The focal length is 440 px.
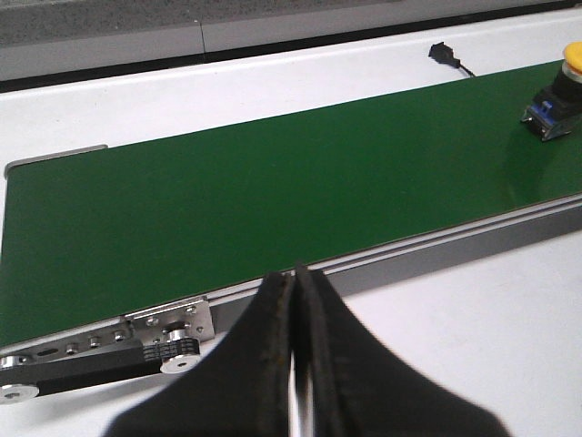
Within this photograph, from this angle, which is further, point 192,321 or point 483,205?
point 483,205

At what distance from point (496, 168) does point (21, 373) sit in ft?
1.185

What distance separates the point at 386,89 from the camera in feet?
1.729

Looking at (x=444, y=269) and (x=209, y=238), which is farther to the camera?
(x=444, y=269)

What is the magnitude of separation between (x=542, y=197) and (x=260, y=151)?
22.4 centimetres

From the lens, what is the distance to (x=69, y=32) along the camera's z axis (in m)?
0.473

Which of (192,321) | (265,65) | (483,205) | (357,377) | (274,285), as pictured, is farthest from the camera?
(265,65)

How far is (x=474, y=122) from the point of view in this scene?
0.396 meters

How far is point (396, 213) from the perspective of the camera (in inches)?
13.18

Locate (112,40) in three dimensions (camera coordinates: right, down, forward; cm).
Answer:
(-19.9, -17.5, 49.9)

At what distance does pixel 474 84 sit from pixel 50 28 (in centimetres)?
43.0

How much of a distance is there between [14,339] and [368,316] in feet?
0.804

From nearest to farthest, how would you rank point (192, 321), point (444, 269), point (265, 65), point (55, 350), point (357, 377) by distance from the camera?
point (357, 377) < point (55, 350) < point (192, 321) < point (444, 269) < point (265, 65)

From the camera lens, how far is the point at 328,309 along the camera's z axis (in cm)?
9.5

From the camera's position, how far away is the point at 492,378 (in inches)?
13.07

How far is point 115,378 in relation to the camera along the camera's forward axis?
28.7 centimetres

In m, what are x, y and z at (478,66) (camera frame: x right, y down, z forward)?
(0.233, -0.165, 0.560)

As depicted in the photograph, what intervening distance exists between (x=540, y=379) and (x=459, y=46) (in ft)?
1.364

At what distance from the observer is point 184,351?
0.966ft

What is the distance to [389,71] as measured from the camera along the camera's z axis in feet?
1.798

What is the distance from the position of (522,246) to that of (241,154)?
10.26 inches

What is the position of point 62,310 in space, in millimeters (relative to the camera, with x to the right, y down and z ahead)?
(-144, 71, 283)

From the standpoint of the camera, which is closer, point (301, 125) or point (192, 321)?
point (192, 321)
